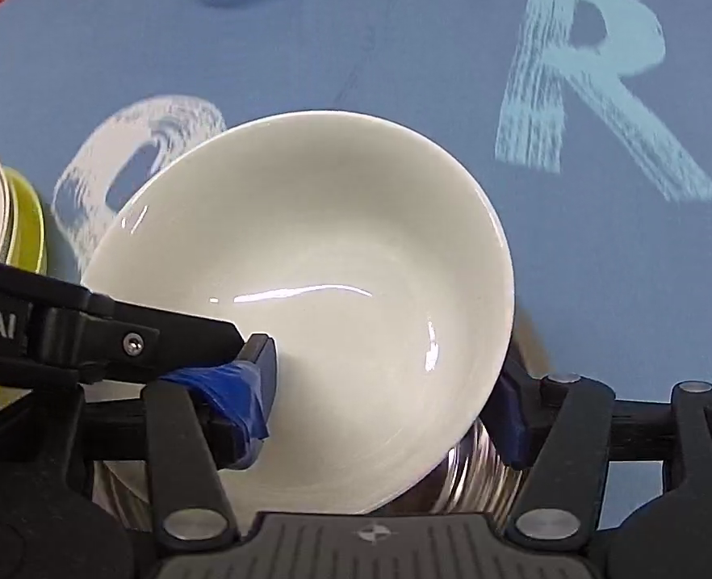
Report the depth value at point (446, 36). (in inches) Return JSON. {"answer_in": 13}
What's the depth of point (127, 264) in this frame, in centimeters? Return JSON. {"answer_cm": 14}
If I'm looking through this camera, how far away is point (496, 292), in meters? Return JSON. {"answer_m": 0.11}
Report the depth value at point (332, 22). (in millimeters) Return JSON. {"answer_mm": 364}
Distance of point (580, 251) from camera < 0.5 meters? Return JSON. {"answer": true}
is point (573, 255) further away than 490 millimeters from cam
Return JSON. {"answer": false}
